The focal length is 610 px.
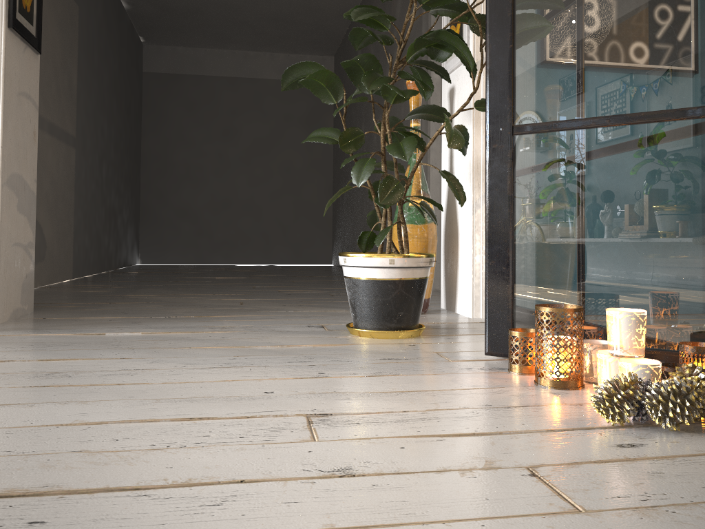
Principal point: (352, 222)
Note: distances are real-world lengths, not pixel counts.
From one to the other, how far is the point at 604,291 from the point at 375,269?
2.52 ft

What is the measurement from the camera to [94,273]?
18.9 ft

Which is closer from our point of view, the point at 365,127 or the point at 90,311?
the point at 90,311

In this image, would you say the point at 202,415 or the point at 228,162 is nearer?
the point at 202,415

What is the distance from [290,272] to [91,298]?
3175mm

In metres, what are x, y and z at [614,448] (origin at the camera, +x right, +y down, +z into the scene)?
(0.43, 0.37, 1.01)

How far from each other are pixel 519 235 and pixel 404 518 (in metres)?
1.11

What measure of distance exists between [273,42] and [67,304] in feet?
19.0

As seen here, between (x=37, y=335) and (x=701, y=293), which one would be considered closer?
(x=701, y=293)

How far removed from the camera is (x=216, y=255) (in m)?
8.41

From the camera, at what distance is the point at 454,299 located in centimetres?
293

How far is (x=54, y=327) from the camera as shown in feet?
7.56

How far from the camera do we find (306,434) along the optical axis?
1.06 meters

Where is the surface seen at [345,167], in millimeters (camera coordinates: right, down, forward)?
(-82, -697, 7609)

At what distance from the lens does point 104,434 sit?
1.05 metres

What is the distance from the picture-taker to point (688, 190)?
1.49 m

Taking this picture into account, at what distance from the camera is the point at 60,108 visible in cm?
464

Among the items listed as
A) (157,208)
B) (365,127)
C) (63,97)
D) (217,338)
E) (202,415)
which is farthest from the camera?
(157,208)

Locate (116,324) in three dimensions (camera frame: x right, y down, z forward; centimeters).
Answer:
(-93, 40, 240)

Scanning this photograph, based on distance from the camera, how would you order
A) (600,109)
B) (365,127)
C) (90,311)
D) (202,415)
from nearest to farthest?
(202,415) → (600,109) → (90,311) → (365,127)

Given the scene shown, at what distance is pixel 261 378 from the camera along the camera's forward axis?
149cm

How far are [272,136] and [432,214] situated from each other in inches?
257

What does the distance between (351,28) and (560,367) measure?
6.56m
